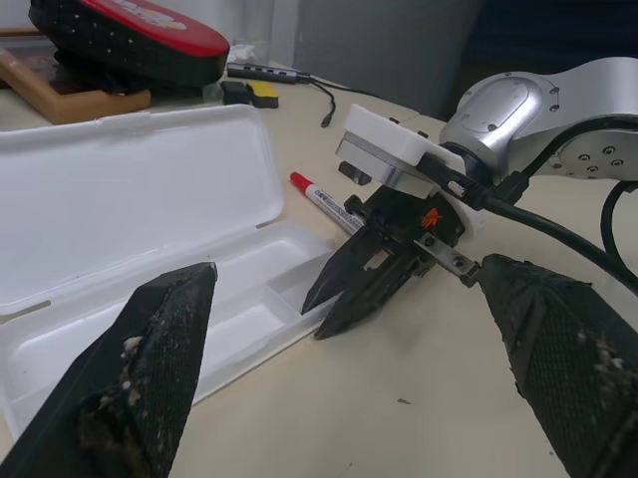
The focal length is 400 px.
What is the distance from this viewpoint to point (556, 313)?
0.072m

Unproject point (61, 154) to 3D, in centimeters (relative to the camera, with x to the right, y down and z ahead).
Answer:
(-14.8, -4.9, 22.3)

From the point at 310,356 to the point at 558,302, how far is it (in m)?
0.169

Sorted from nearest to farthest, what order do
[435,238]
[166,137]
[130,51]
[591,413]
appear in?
[591,413] → [435,238] → [166,137] → [130,51]

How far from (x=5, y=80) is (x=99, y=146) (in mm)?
327

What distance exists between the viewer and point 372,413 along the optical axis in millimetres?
201

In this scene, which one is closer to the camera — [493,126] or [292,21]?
[493,126]

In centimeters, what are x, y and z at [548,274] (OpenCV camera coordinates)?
(4.8, 0.7, 8.2)

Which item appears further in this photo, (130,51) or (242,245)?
(130,51)

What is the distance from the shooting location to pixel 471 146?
0.229 m

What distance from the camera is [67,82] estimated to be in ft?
1.450

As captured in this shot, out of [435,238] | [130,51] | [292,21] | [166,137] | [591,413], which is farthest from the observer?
[292,21]

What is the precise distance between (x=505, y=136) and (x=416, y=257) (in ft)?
0.283

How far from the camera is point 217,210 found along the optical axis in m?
0.295

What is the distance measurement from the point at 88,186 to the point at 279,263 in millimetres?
131

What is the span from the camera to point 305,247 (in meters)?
0.305

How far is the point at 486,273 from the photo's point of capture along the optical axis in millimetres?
100

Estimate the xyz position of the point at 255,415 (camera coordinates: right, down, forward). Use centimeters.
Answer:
(-3.1, 8.6, 19.1)

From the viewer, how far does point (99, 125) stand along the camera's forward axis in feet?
0.766

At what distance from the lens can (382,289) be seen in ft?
0.739

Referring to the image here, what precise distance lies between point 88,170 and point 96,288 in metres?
0.071

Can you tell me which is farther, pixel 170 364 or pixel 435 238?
pixel 435 238

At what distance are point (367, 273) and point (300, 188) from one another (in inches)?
6.67
